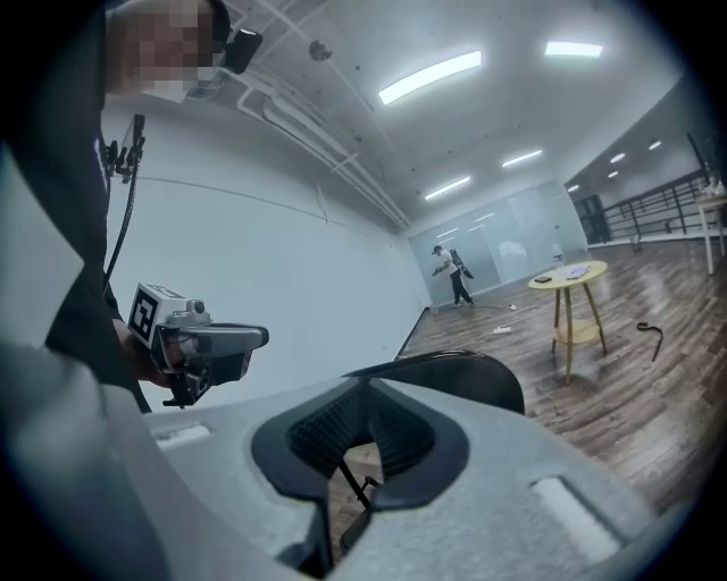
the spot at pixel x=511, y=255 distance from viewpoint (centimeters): 361
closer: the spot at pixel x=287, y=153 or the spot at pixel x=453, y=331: spot at pixel x=287, y=153
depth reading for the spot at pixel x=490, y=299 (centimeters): 326
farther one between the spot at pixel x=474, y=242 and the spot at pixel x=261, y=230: spot at pixel x=474, y=242
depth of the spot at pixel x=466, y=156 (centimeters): 314
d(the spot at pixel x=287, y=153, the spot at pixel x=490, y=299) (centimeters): 438
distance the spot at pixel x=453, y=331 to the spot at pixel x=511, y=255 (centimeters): 312
